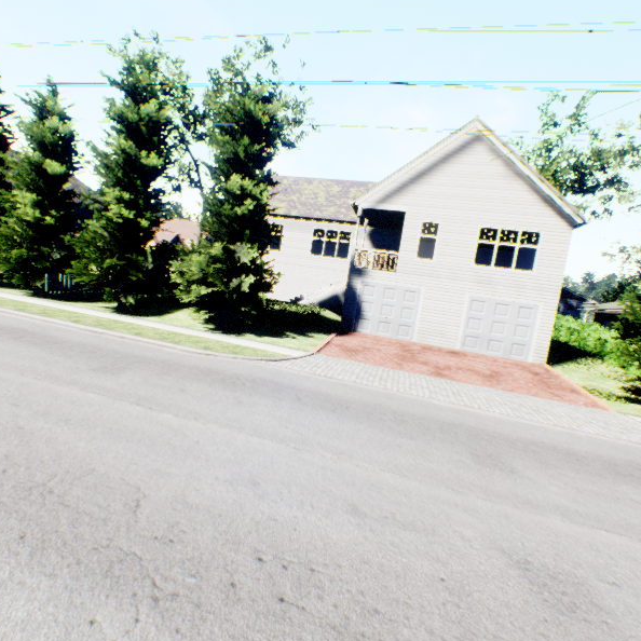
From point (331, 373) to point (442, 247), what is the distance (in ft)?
35.5

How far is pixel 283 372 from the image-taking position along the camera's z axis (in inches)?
386

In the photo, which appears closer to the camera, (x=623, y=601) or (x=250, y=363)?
(x=623, y=601)

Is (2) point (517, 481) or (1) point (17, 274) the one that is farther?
(1) point (17, 274)

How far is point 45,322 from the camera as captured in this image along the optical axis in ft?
39.0

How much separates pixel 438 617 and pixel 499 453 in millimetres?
4260

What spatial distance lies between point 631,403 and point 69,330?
20.2 m

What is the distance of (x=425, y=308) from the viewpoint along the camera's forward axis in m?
18.2

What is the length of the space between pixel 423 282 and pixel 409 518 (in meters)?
15.3

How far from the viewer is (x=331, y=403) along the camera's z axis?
7.79m

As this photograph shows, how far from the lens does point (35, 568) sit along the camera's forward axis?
8.80 feet

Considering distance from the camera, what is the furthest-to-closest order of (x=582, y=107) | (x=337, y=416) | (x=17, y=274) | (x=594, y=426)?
(x=582, y=107), (x=17, y=274), (x=594, y=426), (x=337, y=416)

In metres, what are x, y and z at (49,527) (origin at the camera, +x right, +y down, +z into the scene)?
(-2.47, 1.87, 3.10)

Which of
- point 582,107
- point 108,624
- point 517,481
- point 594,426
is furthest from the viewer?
point 582,107

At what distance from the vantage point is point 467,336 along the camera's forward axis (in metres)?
17.8

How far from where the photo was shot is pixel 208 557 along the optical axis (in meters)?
3.06

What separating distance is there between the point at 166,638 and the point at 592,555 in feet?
14.5

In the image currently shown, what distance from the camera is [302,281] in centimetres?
2482

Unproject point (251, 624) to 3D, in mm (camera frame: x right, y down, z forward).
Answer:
(-503, 2221, 2533)

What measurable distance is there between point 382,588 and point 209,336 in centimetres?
1158

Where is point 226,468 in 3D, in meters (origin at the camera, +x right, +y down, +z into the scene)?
(-1.23, 1.93, 4.49)

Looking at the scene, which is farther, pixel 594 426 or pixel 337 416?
pixel 594 426

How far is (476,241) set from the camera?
1743 cm
